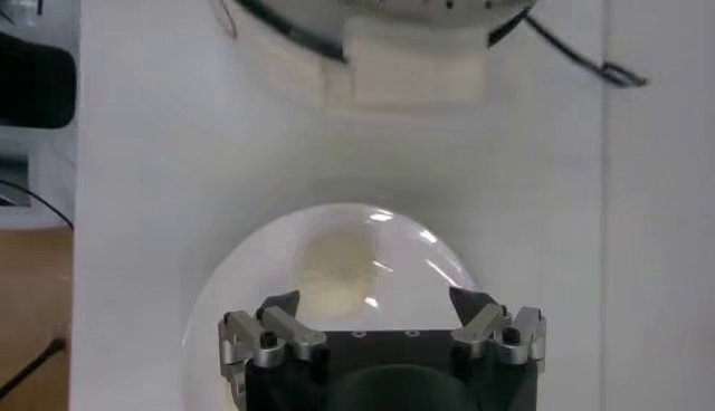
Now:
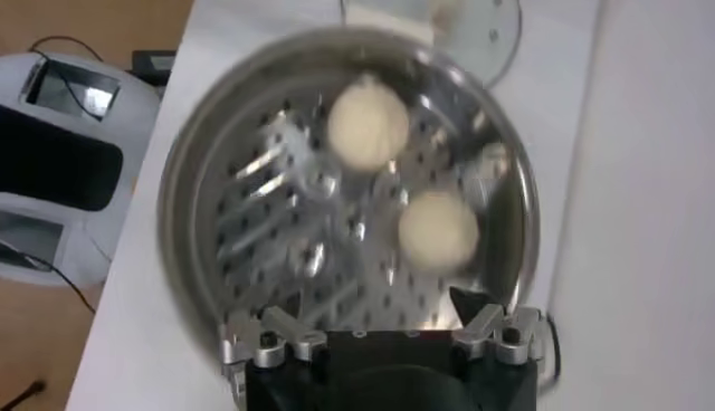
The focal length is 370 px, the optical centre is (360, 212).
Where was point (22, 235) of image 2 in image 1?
out of view
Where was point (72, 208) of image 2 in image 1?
[31, 128]
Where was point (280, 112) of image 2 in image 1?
out of view
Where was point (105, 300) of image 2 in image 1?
[85, 113]
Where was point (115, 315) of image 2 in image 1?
[103, 128]
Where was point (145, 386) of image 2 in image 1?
[163, 207]
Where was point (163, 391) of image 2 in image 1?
[186, 209]
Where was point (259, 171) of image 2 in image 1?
out of view
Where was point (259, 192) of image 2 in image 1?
out of view
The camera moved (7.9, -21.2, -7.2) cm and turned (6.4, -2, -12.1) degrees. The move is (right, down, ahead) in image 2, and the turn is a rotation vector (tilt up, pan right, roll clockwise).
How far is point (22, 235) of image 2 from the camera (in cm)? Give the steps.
Same point in image 1: out of view, so can't triangulate
Depth ~ 87.2 cm
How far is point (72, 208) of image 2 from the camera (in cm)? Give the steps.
Same point in image 1: (31, 128)
Lens distortion: small
Without the rotation = (31, 128) rotated by (-6.4, 2, 12.1) degrees = (81, 110)
Disparity in y = 110 - 208 = -98 px
Pixels from centre = 110 - 212 = -102 px
Depth = (focal length * move down - pixels from centre * move ahead) / disparity = (370 * (-21.2) - (-102) * (-7.2)) / (-98) = (-7844 - 734.4) / (-98) = -8578.4 / (-98) = 87.5 cm
